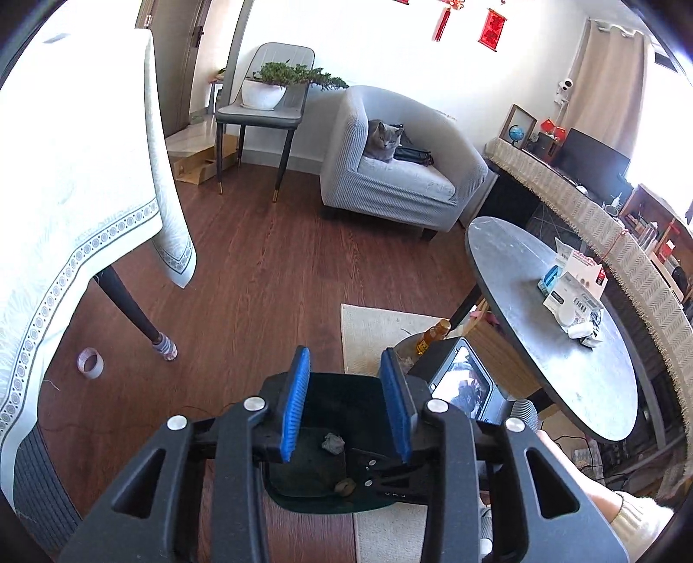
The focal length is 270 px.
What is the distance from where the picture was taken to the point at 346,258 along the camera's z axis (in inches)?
42.93

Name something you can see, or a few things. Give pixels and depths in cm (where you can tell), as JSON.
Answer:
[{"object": "armchair", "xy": [403, 178], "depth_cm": 104.9}, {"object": "dark round table", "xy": [526, 309], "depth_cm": 26.8}, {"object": "bin", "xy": [329, 498], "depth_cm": 45.9}, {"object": "paper ball", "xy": [332, 443], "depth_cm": 54.9}, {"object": "clothed table", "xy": [78, 182]}]

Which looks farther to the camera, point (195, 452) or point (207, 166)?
point (207, 166)

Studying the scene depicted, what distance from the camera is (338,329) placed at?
0.834 metres

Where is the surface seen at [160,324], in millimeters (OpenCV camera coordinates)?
(-546, 112, 649)

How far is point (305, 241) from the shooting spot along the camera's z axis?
43.49 inches

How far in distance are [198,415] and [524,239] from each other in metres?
0.839

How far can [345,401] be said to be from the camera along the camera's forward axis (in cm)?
48.3

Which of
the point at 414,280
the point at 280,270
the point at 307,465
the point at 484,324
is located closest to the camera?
the point at 484,324

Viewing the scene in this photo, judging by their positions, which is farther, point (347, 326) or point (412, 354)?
point (347, 326)

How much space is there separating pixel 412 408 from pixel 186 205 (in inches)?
51.97

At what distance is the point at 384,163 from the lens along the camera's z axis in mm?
1026

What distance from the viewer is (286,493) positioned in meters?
0.452

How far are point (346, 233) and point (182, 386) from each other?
937 millimetres

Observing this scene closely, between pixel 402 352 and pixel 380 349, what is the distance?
0.167 metres

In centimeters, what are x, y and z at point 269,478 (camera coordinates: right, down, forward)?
(-16.6, 42.9, 46.6)

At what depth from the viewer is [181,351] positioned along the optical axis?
0.621 m

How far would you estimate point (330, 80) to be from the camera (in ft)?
3.501
